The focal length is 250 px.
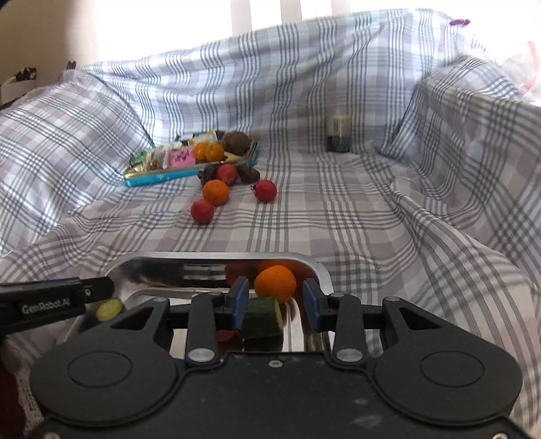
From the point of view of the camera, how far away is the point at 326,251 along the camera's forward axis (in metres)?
0.277

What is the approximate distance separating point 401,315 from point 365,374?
0.037 metres

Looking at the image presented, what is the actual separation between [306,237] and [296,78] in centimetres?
43.4

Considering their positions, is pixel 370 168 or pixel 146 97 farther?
pixel 146 97

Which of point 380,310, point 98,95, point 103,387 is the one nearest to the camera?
point 103,387

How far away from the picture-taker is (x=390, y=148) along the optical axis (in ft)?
1.708

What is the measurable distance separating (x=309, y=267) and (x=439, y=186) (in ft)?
1.033

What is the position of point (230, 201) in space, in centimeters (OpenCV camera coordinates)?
(-7.3, -3.2, 39.5)

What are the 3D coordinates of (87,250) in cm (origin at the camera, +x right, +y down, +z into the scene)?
(-28.7, 4.3, 30.2)

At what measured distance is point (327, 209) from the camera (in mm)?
357

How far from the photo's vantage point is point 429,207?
32.2 cm

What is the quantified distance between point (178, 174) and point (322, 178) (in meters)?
0.286

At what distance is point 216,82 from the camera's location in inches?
22.76

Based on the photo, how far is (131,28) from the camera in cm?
49.4

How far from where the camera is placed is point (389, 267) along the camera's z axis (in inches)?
9.79

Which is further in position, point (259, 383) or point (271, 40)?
point (271, 40)

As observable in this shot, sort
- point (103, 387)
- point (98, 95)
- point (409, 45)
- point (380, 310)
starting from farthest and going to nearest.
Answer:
point (98, 95) > point (409, 45) > point (380, 310) > point (103, 387)

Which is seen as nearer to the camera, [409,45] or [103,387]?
[103,387]

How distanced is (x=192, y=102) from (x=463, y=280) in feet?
2.130

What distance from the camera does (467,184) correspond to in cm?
29.0

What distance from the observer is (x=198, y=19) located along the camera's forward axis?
497 millimetres

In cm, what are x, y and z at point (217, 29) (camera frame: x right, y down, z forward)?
(-15.7, -51.5, 51.4)

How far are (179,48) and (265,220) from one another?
575 millimetres
